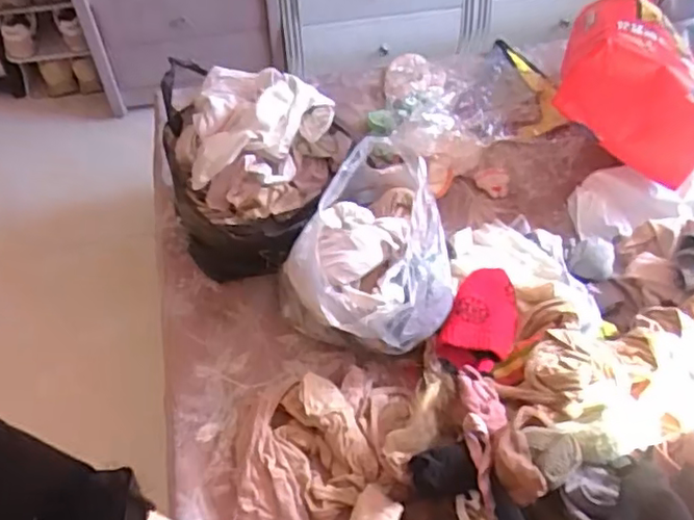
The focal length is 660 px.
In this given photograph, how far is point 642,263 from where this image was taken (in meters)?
0.92

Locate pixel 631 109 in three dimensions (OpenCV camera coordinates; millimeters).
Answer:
(395, -209, 915)

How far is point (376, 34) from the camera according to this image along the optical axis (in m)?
1.73

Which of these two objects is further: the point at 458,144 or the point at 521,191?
the point at 521,191

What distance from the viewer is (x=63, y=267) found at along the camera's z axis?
1466 mm

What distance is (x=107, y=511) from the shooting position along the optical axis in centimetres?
38.8

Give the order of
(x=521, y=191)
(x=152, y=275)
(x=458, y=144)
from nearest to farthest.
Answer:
(x=458, y=144)
(x=521, y=191)
(x=152, y=275)

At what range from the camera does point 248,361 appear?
0.92 meters

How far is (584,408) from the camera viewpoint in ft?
2.39

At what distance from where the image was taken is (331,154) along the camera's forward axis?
35.81 inches

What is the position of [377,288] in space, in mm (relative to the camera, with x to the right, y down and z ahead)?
(37, 35, 807)

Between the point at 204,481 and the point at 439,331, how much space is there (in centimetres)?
34.3

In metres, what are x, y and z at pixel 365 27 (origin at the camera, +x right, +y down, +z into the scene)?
(0.048, -0.602, 1.706)

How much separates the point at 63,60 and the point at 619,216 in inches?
55.94

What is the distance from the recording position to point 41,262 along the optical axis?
1474 mm

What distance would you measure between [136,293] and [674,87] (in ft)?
3.60

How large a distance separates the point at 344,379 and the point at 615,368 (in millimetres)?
327

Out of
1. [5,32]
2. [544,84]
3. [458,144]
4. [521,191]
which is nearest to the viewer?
[458,144]

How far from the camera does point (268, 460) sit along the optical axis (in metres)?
0.77

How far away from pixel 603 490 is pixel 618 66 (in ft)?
1.79

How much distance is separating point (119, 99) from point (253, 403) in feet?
3.75

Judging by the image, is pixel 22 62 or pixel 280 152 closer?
pixel 280 152

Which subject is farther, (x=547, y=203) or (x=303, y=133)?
(x=547, y=203)
